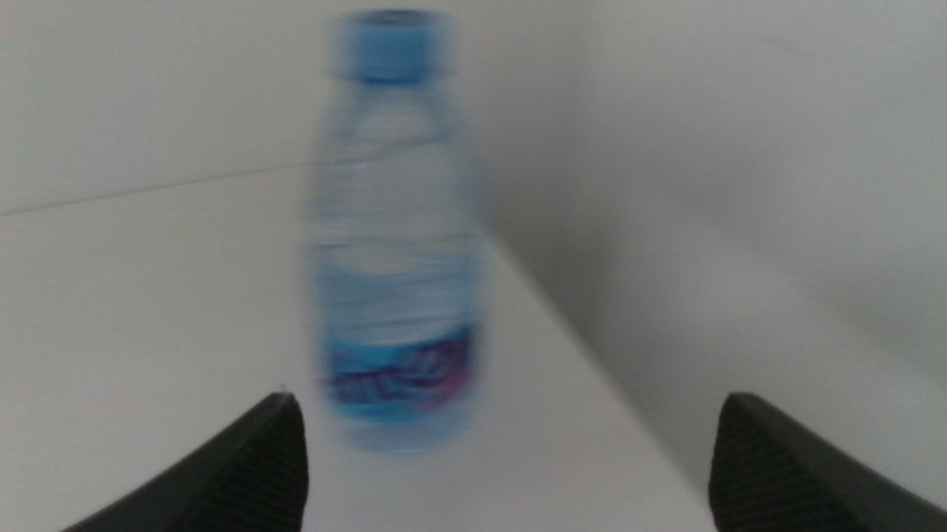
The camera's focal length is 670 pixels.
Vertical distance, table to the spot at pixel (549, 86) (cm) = 4
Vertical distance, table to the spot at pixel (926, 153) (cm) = 10
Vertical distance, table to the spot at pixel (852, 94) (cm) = 11
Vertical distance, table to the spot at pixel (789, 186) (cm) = 5
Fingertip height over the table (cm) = 12
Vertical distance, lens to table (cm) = 21
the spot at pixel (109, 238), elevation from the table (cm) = 0
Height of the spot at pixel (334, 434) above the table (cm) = 0
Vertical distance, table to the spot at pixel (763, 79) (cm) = 10
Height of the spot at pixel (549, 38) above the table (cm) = 8
